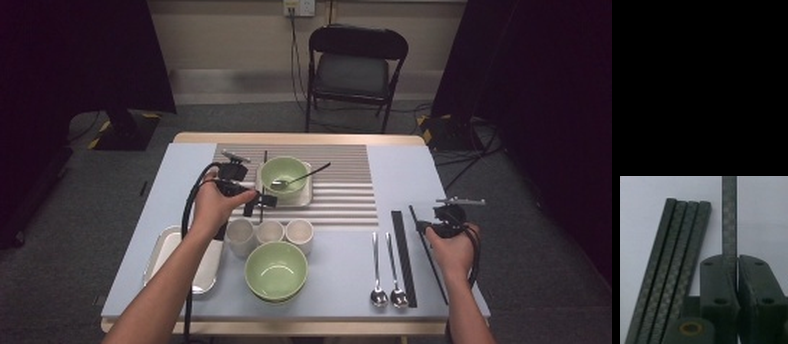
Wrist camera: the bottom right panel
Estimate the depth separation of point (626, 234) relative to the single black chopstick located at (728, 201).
60 millimeters
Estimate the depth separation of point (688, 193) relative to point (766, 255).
23 millimeters
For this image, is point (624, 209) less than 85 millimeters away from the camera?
no
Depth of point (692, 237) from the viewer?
153 millimeters
